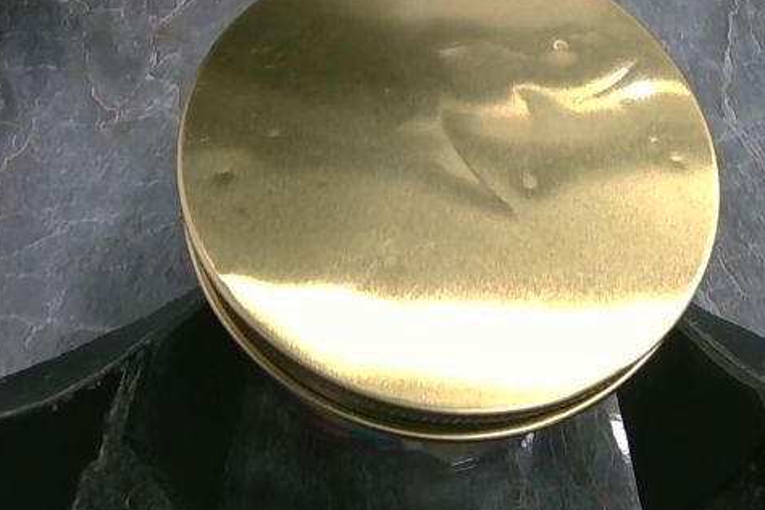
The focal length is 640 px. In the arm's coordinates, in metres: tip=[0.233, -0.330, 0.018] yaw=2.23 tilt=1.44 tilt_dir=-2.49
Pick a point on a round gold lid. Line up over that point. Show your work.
Round gold lid: at (449, 184)
Going straight down, the gripper lands at: (431, 278)
Gap right in the picture ≈ 0.000 m
Gap up in the picture ≈ -0.015 m (as if seen from straight overhead; perspective puts the point's pixel above the landing spot)
Picture right, in the arm's axes = (cos(yaw), sin(yaw)) = (cos(2.23), sin(2.23)) = (-0.612, 0.790)
Picture up, in the arm's axes = (-sin(yaw), cos(yaw)) = (-0.790, -0.612)
Move = gap right × picture right + gap up × picture up = 0.000 × (-0.612, 0.790) + (-0.015) × (-0.790, -0.612) = (0.012, 0.009) m
Goal = tip + move = (0.233, -0.330) + (0.012, 0.009) = (0.245, -0.321) m
Distance to move = √(0.012² + 0.009²) = 0.015 m
Lined up to begin with (within 0.02 m)? 0.015 < 0.02, so yes
